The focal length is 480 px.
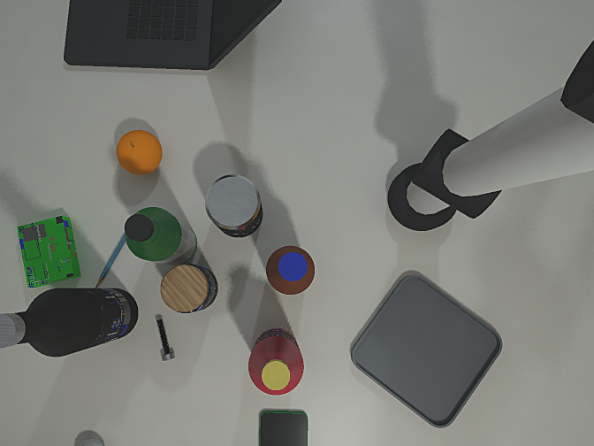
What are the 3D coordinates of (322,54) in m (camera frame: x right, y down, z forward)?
(0.040, -0.270, 0.776)

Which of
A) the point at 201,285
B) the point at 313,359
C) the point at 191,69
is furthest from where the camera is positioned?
the point at 191,69

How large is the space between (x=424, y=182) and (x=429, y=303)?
0.232m

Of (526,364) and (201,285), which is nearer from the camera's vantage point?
(201,285)

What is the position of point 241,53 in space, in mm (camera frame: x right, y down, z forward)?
(-89, -273, 771)

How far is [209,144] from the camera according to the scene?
2.455ft

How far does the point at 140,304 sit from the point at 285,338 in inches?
10.03

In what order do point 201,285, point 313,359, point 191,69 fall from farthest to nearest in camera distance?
point 191,69
point 313,359
point 201,285

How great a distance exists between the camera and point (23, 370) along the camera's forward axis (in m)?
0.690

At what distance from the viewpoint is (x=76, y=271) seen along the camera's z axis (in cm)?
69.8

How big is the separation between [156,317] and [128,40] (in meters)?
0.440

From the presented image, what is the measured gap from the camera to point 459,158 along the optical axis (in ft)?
1.623

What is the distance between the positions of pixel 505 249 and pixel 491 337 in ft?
0.437

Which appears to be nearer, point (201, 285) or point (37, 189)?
point (201, 285)

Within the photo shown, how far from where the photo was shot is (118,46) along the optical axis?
75.2 cm

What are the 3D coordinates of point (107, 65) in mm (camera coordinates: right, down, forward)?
(-305, -252, 754)

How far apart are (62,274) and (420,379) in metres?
0.544

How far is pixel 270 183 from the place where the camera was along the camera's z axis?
29.29 inches

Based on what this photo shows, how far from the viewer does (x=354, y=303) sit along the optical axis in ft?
2.377

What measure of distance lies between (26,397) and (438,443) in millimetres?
604

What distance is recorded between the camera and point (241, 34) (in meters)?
0.653

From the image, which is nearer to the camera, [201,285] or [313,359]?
[201,285]

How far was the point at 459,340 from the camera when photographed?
0.721m
